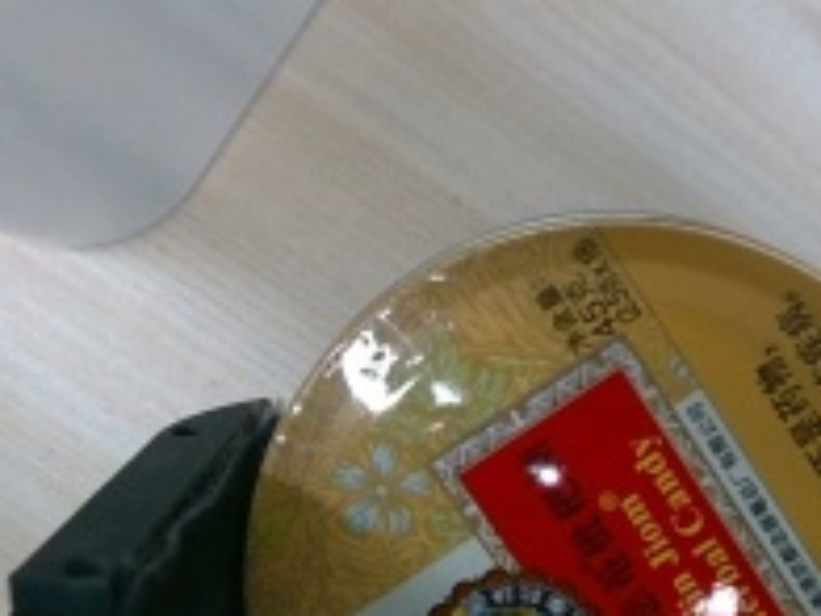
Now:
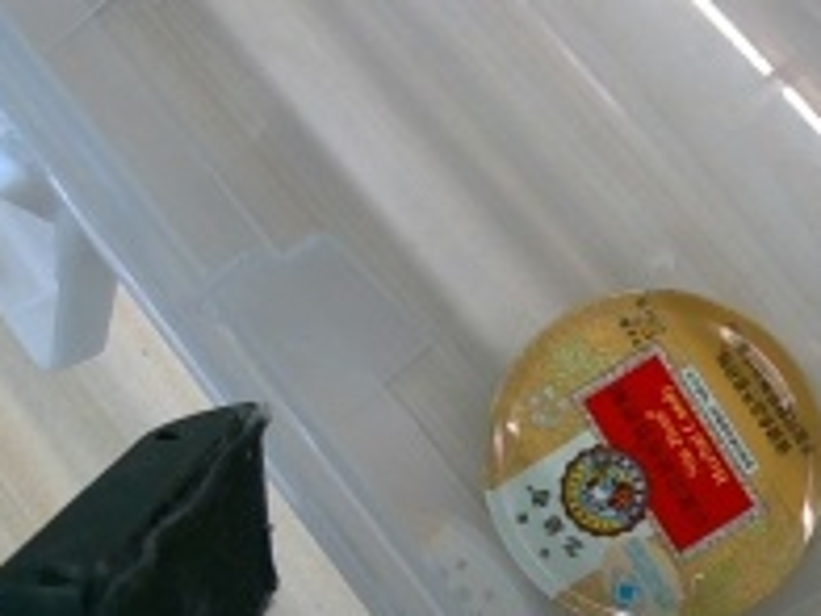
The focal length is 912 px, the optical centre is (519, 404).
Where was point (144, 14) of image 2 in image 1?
out of view
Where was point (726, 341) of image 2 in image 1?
moved
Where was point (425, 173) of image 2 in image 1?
out of view
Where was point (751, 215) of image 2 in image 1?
out of view
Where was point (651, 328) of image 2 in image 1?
moved
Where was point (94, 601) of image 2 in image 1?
on the gripper
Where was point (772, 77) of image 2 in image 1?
out of view
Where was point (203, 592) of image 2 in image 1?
on the gripper
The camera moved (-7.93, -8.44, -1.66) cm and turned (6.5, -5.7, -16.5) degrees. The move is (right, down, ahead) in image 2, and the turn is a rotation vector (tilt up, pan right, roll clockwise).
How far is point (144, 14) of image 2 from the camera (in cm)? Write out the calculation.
Same point in image 1: out of view, so can't triangulate
Depth by eye ~ 22.6 cm
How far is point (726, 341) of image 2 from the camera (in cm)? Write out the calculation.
Same point in image 1: it moved, so can't triangulate
Depth by eye ~ 18.2 cm
